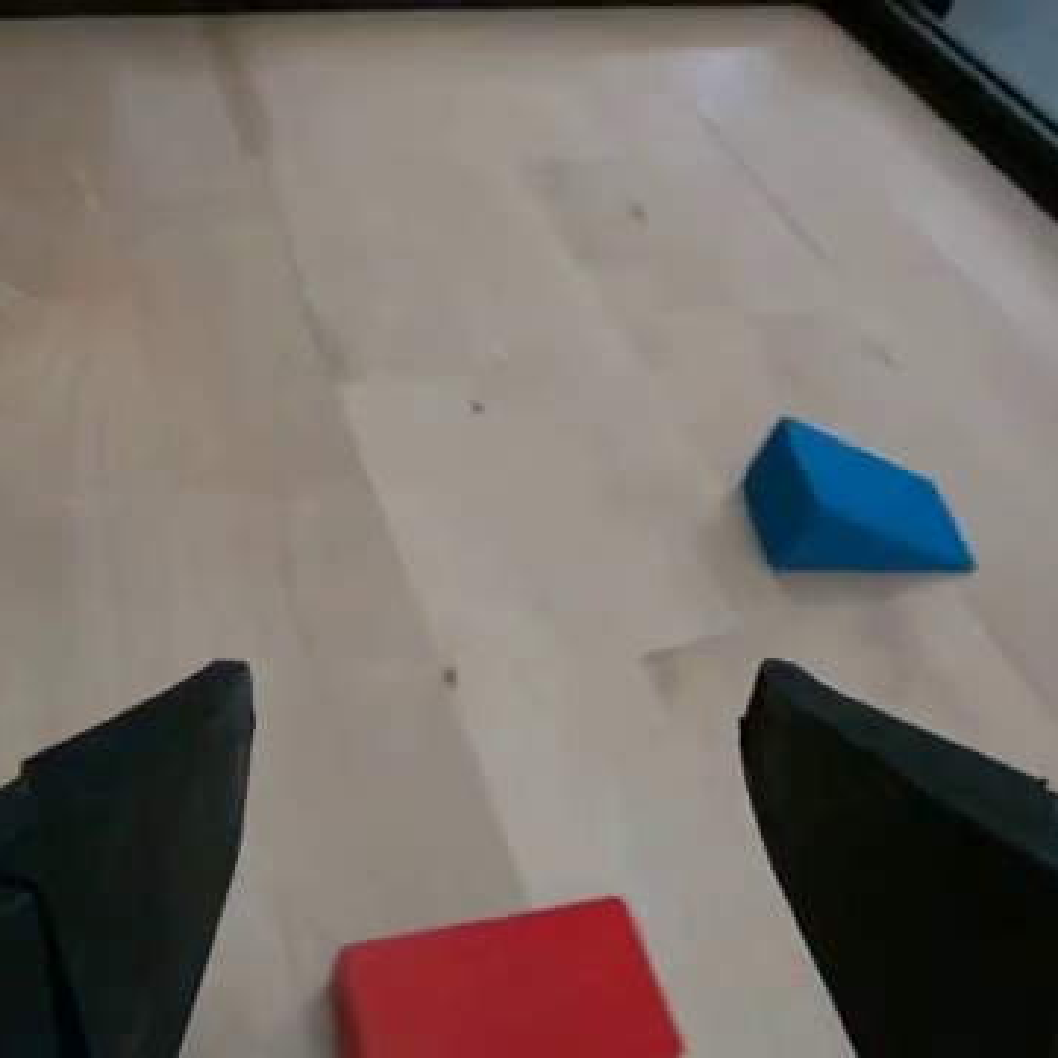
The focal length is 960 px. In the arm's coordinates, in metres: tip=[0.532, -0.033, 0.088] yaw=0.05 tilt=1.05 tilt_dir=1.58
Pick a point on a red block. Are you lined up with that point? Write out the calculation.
Red block: at (509, 985)
Spot straight below the gripper: (453, 909)
Gap right in the image ~ 0.009 m
Gap up in the image ~ -0.011 m
Image right, in the arm's axes = (cos(yaw), sin(yaw)) = (cos(0.05), sin(0.05)) = (0.999, 0.050)
Image up, in the arm's axes = (-sin(yaw), cos(yaw)) = (-0.050, 0.999)
Move = gap right * image right + gap up * image up = 0.009 * (0.999, 0.050) + (-0.011) * (-0.050, 0.999) = (0.010, -0.011) m
Target = tip + move = (0.532, -0.033) + (0.010, -0.011) = (0.542, -0.044) m
Length of the move = sqrt(0.010**2 + (-0.011)**2) = 0.015 m
Lined up (within 0.02 m)? 0.015 < 0.02, so yes
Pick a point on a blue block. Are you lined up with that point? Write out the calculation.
Blue block: at (856, 504)
Spot straight below the gripper: (453, 909)
Gap right in the image ~ 0.100 m
Gap up in the image ~ 0.098 m
Image right, in the arm's axes = (cos(yaw), sin(yaw)) = (cos(0.05), sin(0.05)) = (0.999, 0.050)
Image up, in the arm's axes = (-sin(yaw), cos(yaw)) = (-0.050, 0.999)
Move = gap right * image right + gap up * image up = 0.100 * (0.999, 0.050) + 0.098 * (-0.050, 0.999) = (0.095, 0.103) m
Target = tip + move = (0.532, -0.033) + (0.095, 0.103) = (0.627, 0.070) m
Length of the move = sqrt(0.095**2 + 0.103**2) = 0.140 m
Lined up (within 0.02 m)? 0.140 >= 0.02, so no
